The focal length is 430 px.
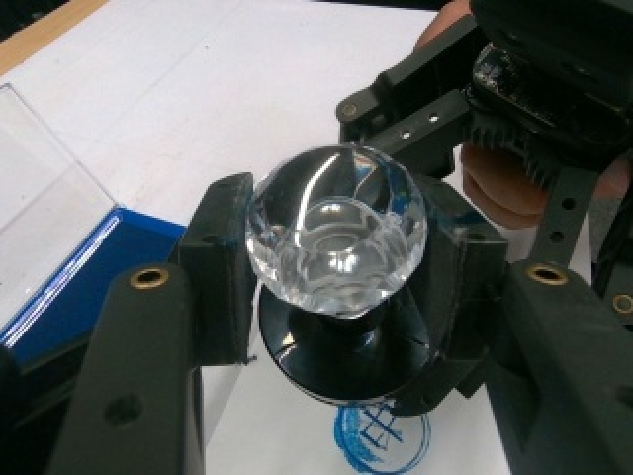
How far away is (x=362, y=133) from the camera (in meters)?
0.156

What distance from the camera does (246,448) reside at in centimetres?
18.4

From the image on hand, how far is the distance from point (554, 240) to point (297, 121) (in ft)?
0.797

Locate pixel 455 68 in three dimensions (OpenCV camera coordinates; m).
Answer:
(0.049, -0.059, 0.151)

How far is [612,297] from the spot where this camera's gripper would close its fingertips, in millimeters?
79

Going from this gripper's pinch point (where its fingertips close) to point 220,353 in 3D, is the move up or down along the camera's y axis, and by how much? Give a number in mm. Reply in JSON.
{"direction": "down", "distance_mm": 28}

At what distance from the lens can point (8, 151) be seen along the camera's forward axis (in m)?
0.214

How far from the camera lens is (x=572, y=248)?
0.396ft

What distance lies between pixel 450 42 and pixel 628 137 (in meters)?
0.061

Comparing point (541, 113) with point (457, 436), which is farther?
point (457, 436)

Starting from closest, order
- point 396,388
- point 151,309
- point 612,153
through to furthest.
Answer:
1. point 151,309
2. point 396,388
3. point 612,153

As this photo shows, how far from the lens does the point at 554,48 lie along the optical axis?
0.340 feet

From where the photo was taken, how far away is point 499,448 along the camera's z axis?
182 millimetres

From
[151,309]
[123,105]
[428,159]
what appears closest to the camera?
[151,309]

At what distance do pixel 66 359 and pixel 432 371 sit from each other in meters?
0.080

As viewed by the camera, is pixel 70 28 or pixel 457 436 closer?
pixel 457 436

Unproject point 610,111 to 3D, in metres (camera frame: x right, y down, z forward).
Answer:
(0.083, -0.035, 0.122)

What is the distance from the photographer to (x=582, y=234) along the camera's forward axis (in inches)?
10.00

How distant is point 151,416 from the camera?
0.049m

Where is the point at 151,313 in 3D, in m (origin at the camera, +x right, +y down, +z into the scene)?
(-0.026, 0.012, 0.068)

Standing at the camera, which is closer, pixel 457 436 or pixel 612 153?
pixel 612 153

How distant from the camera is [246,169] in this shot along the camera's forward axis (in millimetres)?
300

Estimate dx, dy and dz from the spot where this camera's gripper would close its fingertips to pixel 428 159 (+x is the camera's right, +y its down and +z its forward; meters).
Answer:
(0.037, -0.023, 0.042)

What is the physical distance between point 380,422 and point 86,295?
15.9 cm

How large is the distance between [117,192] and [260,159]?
3.94 inches

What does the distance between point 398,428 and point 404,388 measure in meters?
0.098

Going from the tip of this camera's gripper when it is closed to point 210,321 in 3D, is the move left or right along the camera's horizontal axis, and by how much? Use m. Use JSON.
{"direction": "left", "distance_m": 0.023}
